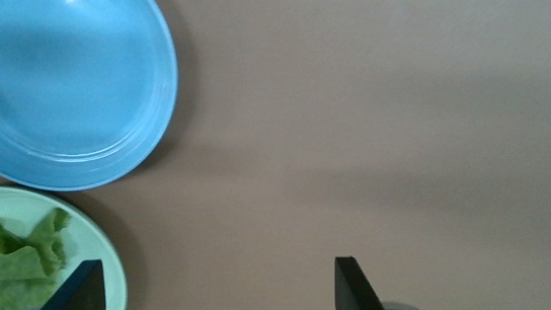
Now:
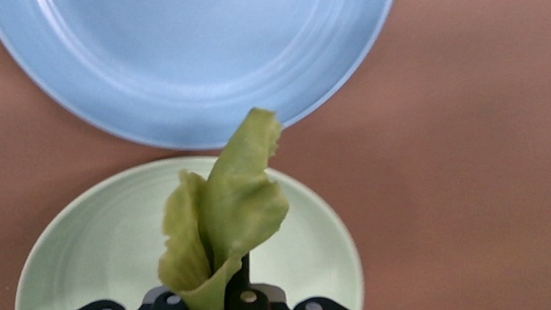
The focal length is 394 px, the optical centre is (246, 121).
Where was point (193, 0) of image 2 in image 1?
[52, 98]
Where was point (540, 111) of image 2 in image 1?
[280, 227]
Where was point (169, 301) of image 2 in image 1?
on the gripper
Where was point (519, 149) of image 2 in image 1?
[262, 247]
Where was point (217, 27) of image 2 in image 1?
[63, 117]
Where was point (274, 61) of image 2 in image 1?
[93, 147]
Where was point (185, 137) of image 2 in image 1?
[24, 177]
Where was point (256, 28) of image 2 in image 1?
[87, 125]
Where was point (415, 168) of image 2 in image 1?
[186, 237]
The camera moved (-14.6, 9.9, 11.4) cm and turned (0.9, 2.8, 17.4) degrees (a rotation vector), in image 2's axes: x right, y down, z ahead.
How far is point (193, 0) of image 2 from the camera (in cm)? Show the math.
In image 1: (52, 98)
Lens distortion: small
Without the rotation = (52, 98) rotated by (-0.9, -2.8, -17.4) degrees = (31, 167)
Parallax in y = 167 − 0 = 167 px
Pixels from centre = 167 − 121 = 46 px
Depth = (focal length × move down − pixels from centre × move ahead) / parallax = (394 × 9.9 − 46 × 11.4) / 167 = (3900.6 − 524.4) / 167 = 3376.2 / 167 = 20.2 cm
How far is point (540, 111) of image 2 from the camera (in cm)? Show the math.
In image 1: (280, 227)
Lens distortion: small
Without the rotation = (280, 227) rotated by (-0.9, -2.8, -17.4) degrees = (292, 221)
Parallax in x = 292 − 540 = -248 px
Pixels from centre = 292 − 246 = 46 px
Depth = (focal length × move right − pixels from centre × move ahead) / parallax = (394 × (-14.6) − 46 × 11.4) / (-248) = (-5752.4 − 524.4) / (-248) = -6276.8 / (-248) = 25.3 cm
